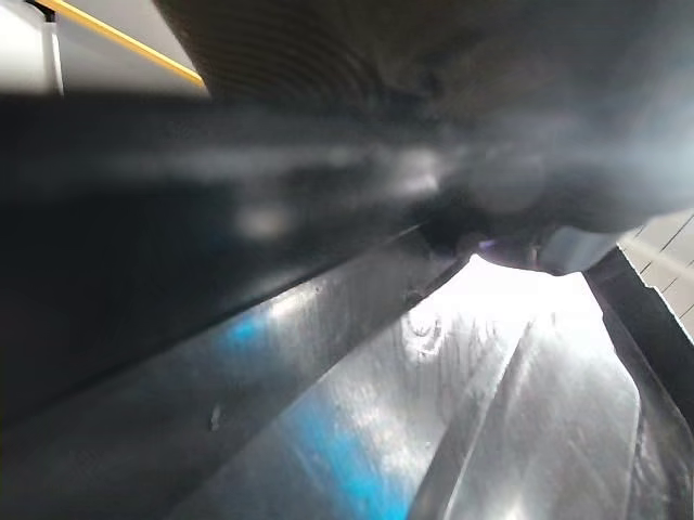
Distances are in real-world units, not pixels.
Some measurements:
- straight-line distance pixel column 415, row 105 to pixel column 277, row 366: 6 cm
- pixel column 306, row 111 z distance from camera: 7 cm
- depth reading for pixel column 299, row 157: 7 cm
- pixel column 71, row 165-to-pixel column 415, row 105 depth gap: 2 cm
